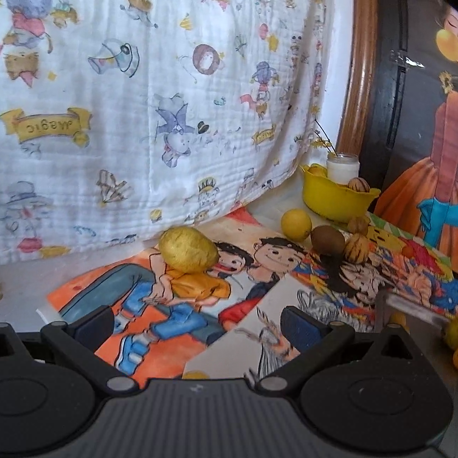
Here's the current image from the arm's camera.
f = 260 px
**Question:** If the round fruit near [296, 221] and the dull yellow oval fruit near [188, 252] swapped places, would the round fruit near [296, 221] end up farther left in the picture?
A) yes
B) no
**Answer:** A)

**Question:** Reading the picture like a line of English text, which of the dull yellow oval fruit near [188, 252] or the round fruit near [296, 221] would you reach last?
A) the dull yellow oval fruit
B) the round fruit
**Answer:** B)

